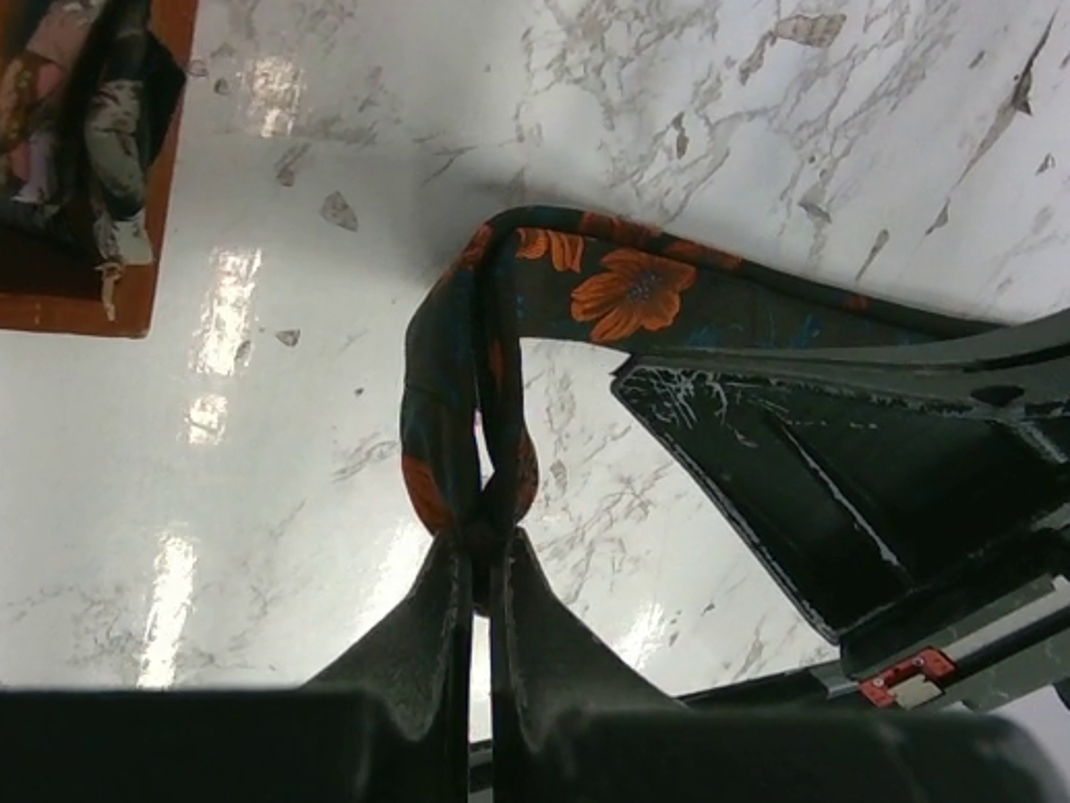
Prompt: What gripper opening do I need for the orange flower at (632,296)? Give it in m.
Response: It measures about 0.031 m.

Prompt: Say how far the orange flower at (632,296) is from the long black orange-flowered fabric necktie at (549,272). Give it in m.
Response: approx 0.034 m

